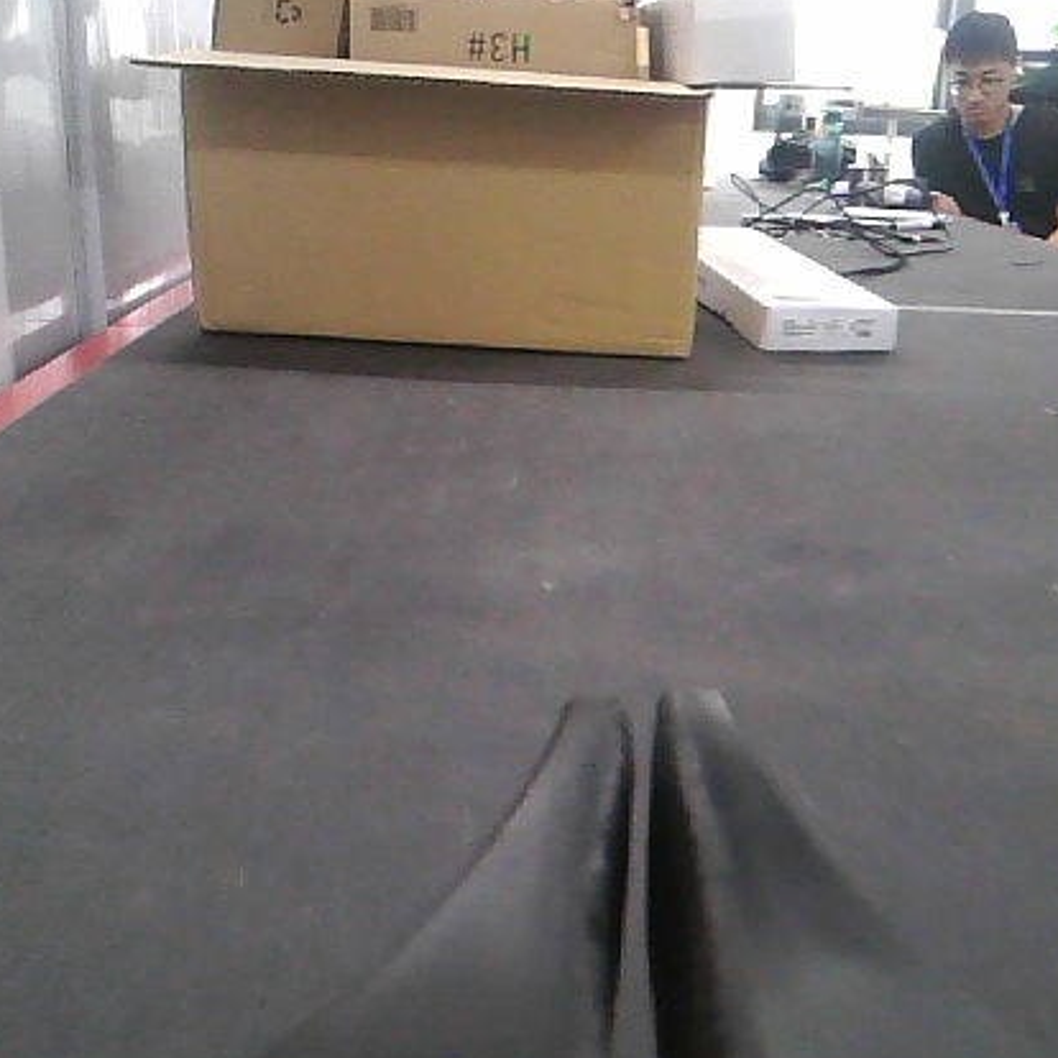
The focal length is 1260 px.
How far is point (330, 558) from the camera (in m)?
0.670
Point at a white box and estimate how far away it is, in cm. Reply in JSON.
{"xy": [719, 34], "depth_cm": 102.2}
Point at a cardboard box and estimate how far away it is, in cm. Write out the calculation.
Position in the image: (374, 200)
Opposite edges: (187, 189), (695, 220)
Span in the image = sqrt((695 - 187)^2 + (220 - 189)^2) = 509 px
Physical span: about 44.4 cm
Distance from the camera = focal length * physical span / span in the image = 1260 * 44.4 / 509 = 109.9 cm
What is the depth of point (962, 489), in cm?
84.8
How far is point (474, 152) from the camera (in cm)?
110.3
